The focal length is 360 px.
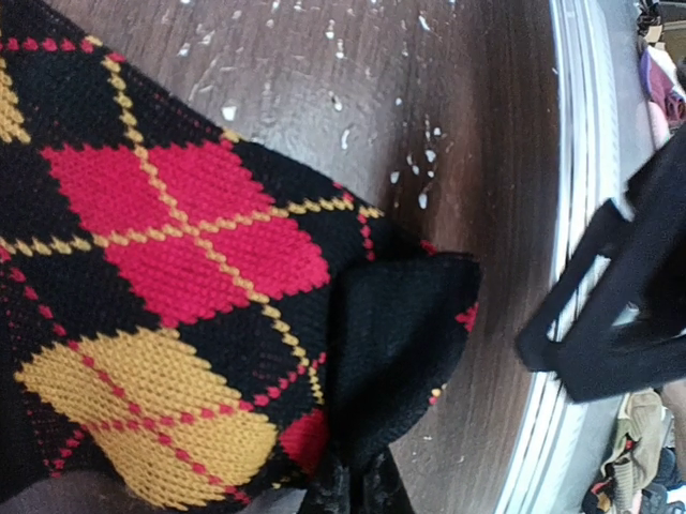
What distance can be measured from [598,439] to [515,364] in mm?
315

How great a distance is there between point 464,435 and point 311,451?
0.087m

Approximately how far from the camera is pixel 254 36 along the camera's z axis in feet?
0.227

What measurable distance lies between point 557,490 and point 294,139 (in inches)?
13.96

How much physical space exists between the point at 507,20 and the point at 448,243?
0.116 meters

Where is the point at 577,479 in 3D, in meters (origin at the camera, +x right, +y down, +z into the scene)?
(0.247, 0.232, 0.296)

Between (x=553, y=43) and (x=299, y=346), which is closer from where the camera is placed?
(x=299, y=346)

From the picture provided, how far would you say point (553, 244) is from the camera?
0.167 m

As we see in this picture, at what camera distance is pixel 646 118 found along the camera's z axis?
1.195ft

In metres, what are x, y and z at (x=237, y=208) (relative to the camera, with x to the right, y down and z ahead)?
(-0.022, -0.011, 0.065)

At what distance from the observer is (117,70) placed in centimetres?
4.8

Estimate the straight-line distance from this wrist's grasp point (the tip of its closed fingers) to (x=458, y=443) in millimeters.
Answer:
63

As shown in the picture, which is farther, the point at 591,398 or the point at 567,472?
the point at 567,472

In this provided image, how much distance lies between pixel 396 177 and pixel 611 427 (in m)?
0.497

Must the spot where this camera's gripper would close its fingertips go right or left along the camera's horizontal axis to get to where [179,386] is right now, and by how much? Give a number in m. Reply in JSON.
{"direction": "left", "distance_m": 0.031}

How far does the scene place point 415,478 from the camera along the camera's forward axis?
120mm

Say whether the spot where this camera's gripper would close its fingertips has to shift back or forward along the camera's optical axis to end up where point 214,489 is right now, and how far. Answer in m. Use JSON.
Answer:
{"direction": "back", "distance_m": 0.038}

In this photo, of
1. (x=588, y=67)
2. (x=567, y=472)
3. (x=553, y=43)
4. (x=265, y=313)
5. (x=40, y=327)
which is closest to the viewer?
(x=40, y=327)

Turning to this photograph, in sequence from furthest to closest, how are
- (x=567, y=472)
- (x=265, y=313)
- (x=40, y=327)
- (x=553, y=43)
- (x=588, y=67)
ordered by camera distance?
(x=567, y=472)
(x=588, y=67)
(x=553, y=43)
(x=265, y=313)
(x=40, y=327)

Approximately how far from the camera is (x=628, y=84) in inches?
11.37

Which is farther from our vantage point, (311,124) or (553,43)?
(553,43)

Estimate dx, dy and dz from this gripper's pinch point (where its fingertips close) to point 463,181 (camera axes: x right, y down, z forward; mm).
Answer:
(37, -82, 23)

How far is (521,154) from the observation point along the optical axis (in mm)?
140

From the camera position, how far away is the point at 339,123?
0.085 metres

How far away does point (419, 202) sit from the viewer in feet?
0.342

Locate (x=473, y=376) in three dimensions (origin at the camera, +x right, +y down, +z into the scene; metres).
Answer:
(0.048, 0.043, 0.133)
